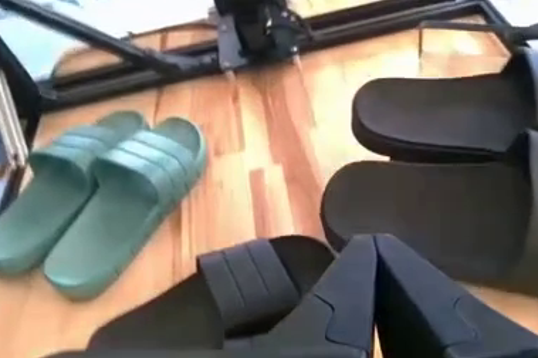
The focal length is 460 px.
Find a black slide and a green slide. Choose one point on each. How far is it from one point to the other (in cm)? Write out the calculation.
Black slide: at (427, 121), depth ≈ 36.6 cm
Green slide: at (146, 174), depth ≈ 54.2 cm
Offset in the image plane ≈ 29.8 cm
Depth offset = 54.2 − 36.6 = 17.6 cm
Distance = √(offset in the image plane² + depth offset²) = √(29.8² + 17.6²) = 34.6 cm
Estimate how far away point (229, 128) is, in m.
0.66
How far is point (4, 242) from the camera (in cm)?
53.2
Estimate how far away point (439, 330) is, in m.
0.06
